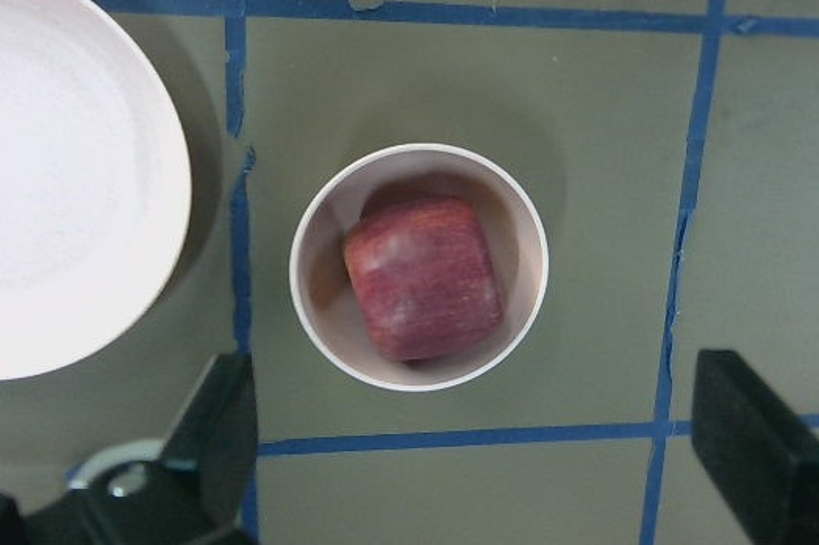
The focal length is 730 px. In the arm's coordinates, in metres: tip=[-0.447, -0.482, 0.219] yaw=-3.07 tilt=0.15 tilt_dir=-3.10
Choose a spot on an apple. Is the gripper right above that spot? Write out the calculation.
Apple: at (418, 263)
Spot straight below the gripper: (386, 186)
Error right in the image ≈ 0.008 m
Error up in the image ≈ -0.024 m
Image right, in the arm's axes = (cos(yaw), sin(yaw)) = (cos(-3.07), sin(-3.07)) = (-0.997, -0.072)
Image up, in the arm's axes = (-sin(yaw), cos(yaw)) = (0.072, -0.997)
Move = error right × image right + error up × image up = 0.008 × (-0.997, -0.072) + (-0.024) × (0.072, -0.997) = (-0.010, 0.023) m
Target = tip + move = (-0.447, -0.482) + (-0.010, 0.023) = (-0.457, -0.459) m
Length of the move = √((-0.010)² + 0.023²) = 0.025 m
Lined up (within 0.02 m)? 0.025 ≥ 0.02, so no
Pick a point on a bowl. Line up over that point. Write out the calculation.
Bowl: at (418, 169)
Spot straight below the gripper: (386, 186)
Error right in the image ≈ 0.016 m
Error up in the image ≈ 0.009 m
Image right, in the arm's axes = (cos(yaw), sin(yaw)) = (cos(-3.07), sin(-3.07)) = (-0.997, -0.072)
Image up, in the arm's axes = (-sin(yaw), cos(yaw)) = (0.072, -0.997)
Move = error right × image right + error up × image up = 0.016 × (-0.997, -0.072) + 0.009 × (0.072, -0.997) = (-0.015, -0.010) m
Target = tip + move = (-0.447, -0.482) + (-0.015, -0.010) = (-0.462, -0.492) m
Length of the move = √((-0.015)² + (-0.010)²) = 0.018 m
Lined up already (within 0.02 m)? 0.018 < 0.02, so yes
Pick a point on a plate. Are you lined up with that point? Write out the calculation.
Plate: at (50, 172)
Spot straight below the gripper: (386, 186)
Error right in the image ≈ -0.158 m
Error up in the image ≈ 0.013 m
Image right, in the arm's axes = (cos(yaw), sin(yaw)) = (cos(-3.07), sin(-3.07)) = (-0.997, -0.072)
Image up, in the arm's axes = (-sin(yaw), cos(yaw)) = (0.072, -0.997)
Move = error right × image right + error up × image up = -0.158 × (-0.997, -0.072) + 0.013 × (0.072, -0.997) = (0.158, -0.002) m
Target = tip + move = (-0.447, -0.482) + (0.158, -0.002) = (-0.289, -0.484) m
Length of the move = √(0.158² + (-0.002)²) = 0.158 m
Lined up (within 0.02 m)? 0.158 ≥ 0.02, so no
